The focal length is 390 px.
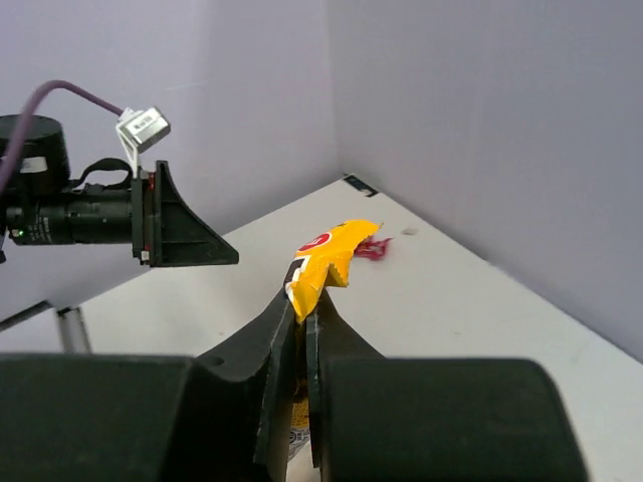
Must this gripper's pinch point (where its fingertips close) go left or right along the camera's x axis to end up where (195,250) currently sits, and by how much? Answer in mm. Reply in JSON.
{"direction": "left", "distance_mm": 118}

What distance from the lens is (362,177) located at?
3.328 feet

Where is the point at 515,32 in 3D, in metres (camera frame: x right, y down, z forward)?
(0.267, -0.295, 0.536)

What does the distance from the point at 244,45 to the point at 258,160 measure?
0.245 m

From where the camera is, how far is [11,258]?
724 millimetres

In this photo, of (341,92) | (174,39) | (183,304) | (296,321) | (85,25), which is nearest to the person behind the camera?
(296,321)

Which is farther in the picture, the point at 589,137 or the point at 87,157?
the point at 87,157

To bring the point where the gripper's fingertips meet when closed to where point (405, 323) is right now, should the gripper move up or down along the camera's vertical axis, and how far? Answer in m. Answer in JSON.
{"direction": "down", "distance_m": 0.117}

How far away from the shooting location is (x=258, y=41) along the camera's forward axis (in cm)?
77.0

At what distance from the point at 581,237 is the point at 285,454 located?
65.2 centimetres

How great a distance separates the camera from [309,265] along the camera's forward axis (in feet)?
0.411

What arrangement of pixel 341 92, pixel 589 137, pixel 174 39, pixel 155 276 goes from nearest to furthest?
pixel 589 137 < pixel 174 39 < pixel 155 276 < pixel 341 92

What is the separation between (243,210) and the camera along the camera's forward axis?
37.96 inches

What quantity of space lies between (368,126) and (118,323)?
26.29 inches

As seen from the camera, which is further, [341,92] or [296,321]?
[341,92]

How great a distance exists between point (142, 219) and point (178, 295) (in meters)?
0.453

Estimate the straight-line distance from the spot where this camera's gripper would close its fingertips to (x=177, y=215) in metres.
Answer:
0.268

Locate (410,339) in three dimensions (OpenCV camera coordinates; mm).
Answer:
(148, 156, 658)

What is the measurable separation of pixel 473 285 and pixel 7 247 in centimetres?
85.9

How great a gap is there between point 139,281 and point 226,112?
39.8 centimetres

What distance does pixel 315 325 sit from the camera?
0.325ft

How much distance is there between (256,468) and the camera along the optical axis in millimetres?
64

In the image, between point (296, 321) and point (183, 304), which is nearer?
point (296, 321)

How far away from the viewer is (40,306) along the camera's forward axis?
2.613ft

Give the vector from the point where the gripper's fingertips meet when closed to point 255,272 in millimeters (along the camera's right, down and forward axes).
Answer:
(-130, 37, 662)

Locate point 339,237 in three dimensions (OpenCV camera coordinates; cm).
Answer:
(0.6, -0.3, 14.5)

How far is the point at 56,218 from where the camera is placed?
0.362 metres
